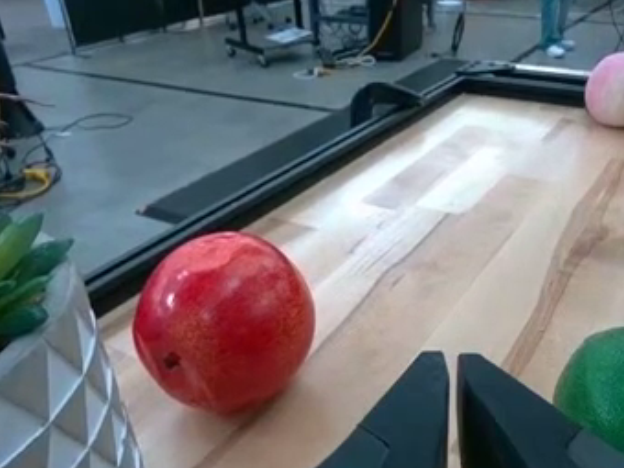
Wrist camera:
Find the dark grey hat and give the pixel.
I don't see any dark grey hat in this image.

